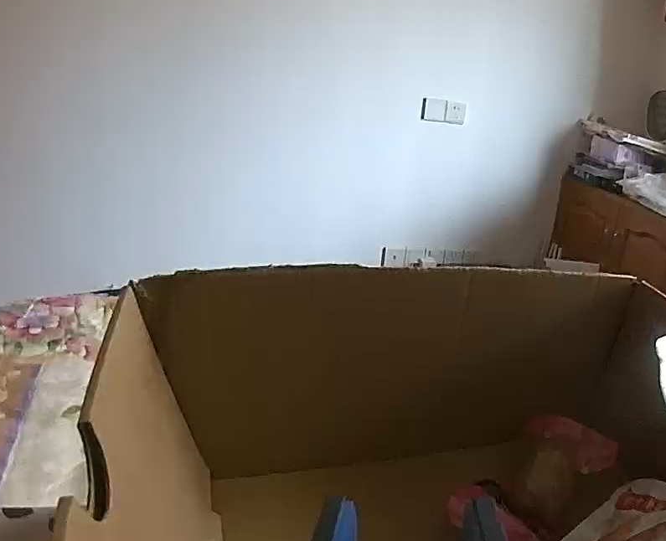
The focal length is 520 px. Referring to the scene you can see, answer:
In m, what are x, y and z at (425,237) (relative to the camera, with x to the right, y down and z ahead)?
(0.372, -0.139, 2.075)

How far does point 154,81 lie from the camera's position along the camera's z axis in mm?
1663

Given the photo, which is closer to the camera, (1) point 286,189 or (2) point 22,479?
(2) point 22,479

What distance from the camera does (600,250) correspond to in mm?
1841

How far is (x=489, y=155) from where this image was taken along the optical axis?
1992mm

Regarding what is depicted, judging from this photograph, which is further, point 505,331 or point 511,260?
point 511,260

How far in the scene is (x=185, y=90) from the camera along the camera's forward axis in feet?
5.571

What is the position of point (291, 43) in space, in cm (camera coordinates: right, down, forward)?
(-16.7, -81.3, 171.1)

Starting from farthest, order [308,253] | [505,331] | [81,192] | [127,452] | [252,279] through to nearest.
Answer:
[308,253] > [81,192] > [505,331] > [252,279] > [127,452]

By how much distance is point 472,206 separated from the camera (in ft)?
6.757

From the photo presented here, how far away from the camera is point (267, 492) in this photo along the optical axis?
0.882 ft

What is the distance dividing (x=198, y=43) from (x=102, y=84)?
0.357 metres

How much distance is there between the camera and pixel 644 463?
26.9 cm

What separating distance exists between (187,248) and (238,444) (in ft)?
5.625

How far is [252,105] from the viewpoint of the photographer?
69.65 inches

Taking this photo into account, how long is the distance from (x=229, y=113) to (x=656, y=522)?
179.0 centimetres

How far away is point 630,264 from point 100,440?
1909mm

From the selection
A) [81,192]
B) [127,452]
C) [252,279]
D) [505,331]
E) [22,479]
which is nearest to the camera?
[127,452]

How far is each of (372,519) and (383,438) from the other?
0.171ft

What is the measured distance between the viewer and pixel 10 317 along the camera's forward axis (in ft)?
3.098

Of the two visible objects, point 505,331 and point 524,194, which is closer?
point 505,331

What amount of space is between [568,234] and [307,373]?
2050 mm

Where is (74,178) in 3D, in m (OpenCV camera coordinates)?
(-0.951, -0.376, 1.712)
